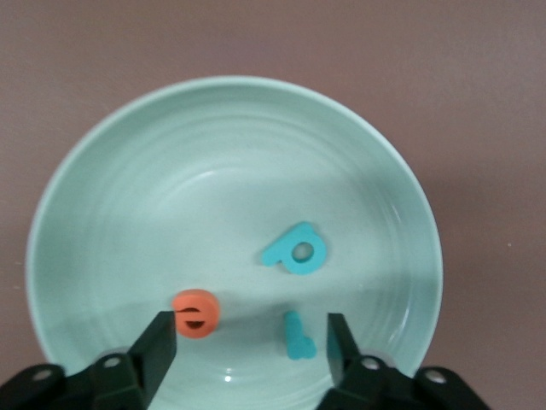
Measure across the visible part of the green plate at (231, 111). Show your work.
Real span: about 19.6 cm
Edges: (28, 243), (439, 243)
Apparent span = 439 - 28 = 411 px
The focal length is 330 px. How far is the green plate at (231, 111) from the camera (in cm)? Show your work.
Depth = focal length * real span / apparent span = 330 * 19.6 / 411 = 15.7 cm
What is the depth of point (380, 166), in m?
0.165
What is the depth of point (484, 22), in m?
0.168
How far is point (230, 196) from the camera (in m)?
0.176
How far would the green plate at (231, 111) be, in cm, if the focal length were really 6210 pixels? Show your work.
Depth = focal length * real span / apparent span = 6210 * 19.6 / 411 = 296.1 cm
